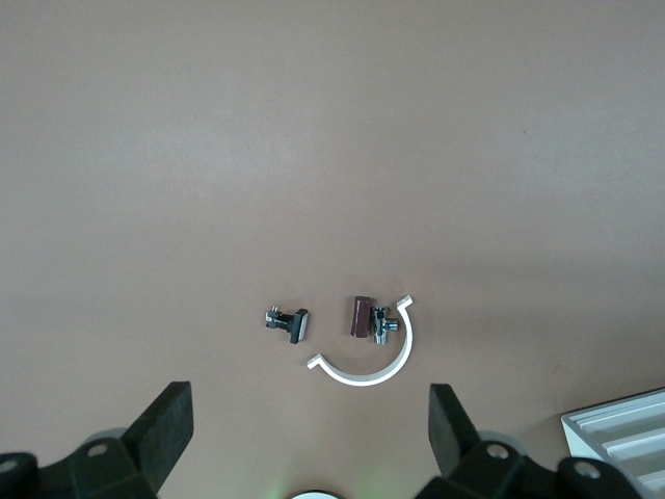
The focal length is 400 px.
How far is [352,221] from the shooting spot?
633mm

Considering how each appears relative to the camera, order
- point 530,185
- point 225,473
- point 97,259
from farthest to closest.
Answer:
point 225,473, point 97,259, point 530,185

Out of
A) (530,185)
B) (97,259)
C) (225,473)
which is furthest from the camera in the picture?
(225,473)

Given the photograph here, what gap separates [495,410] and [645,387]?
24.5 cm

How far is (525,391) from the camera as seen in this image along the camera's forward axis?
0.659m

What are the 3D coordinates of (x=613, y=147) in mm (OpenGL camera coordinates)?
(420, 162, -603)

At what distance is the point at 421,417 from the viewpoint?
0.672m

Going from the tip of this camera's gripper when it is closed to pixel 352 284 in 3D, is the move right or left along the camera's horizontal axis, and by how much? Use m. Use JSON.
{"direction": "right", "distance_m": 0.038}

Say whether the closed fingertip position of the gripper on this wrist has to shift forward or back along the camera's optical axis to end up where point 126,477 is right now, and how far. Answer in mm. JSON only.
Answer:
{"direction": "back", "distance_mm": 70}

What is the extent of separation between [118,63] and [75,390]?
1.788 ft

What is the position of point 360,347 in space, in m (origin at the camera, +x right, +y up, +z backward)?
(0.040, -0.153, -0.660)

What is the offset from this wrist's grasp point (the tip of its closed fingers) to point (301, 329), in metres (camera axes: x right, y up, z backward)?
(-0.043, -0.057, -0.475)

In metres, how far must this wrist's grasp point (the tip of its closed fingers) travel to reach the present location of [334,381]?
0.526

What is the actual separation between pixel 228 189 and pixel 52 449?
0.559 m

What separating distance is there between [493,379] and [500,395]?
3.0cm

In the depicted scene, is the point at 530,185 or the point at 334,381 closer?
the point at 530,185

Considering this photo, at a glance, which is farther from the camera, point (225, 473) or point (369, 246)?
point (225, 473)

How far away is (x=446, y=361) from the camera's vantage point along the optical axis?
65.7 cm

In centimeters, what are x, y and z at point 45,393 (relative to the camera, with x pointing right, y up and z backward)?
(-50.3, -24.1, -69.1)

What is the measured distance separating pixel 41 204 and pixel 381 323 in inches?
22.95

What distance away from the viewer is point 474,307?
25.35 inches

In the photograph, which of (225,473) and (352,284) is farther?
(225,473)

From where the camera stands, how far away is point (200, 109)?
2.027 feet

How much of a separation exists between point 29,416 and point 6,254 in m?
0.286

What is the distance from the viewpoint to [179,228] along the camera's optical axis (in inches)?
25.37

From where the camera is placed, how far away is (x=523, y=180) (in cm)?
61.5

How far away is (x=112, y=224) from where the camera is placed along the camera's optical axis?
0.647 meters
